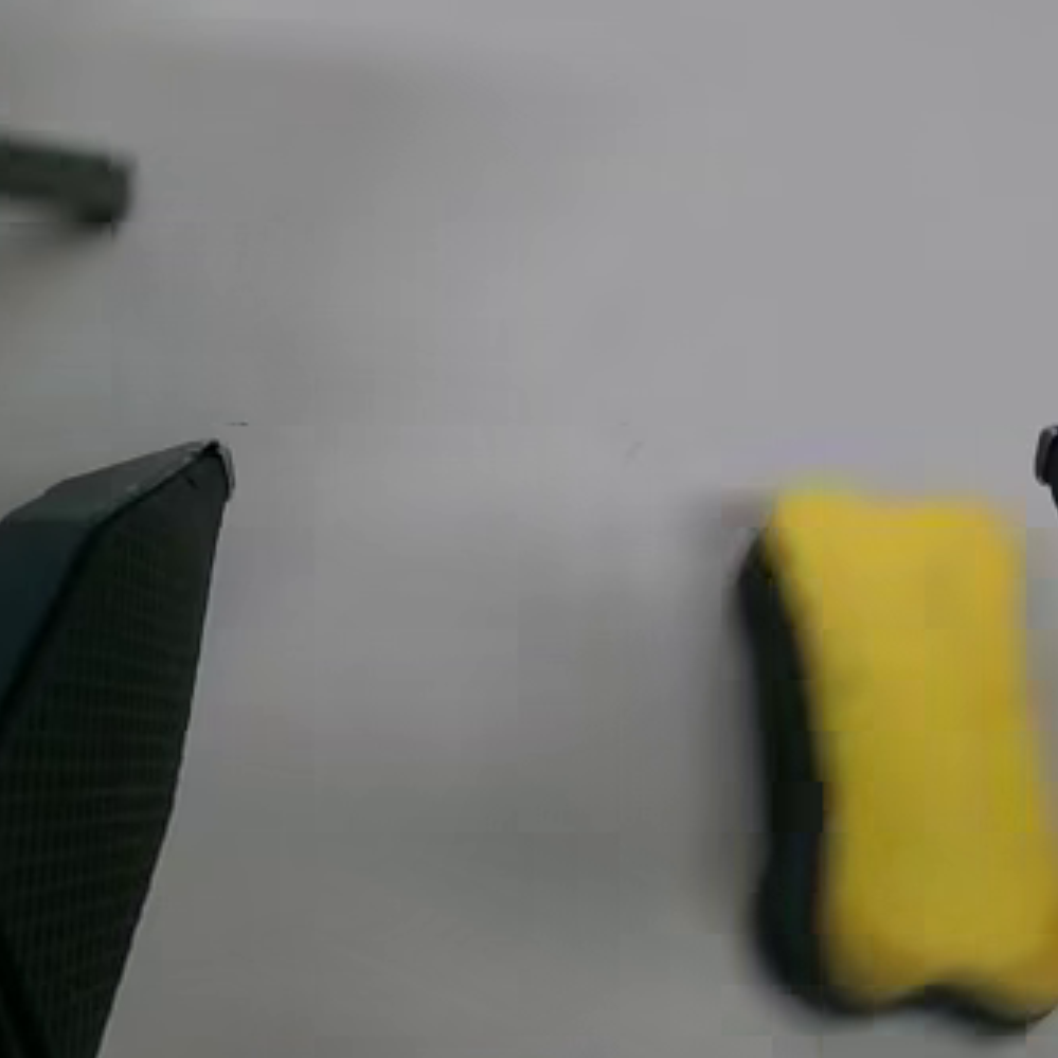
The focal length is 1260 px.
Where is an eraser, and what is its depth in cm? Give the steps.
Pixel: (913, 754)
Edges: (901, 499), (926, 1010)
Apparent span = √((926 - 901)² + (1010 - 499)²) = 512 px
Real span ≈ 7.0 cm
Distance from the camera = focal length · real span / apparent span = 1260 · 7.0 / 512 = 17.2 cm
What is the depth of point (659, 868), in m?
0.169
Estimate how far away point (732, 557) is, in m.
0.201
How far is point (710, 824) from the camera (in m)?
0.174
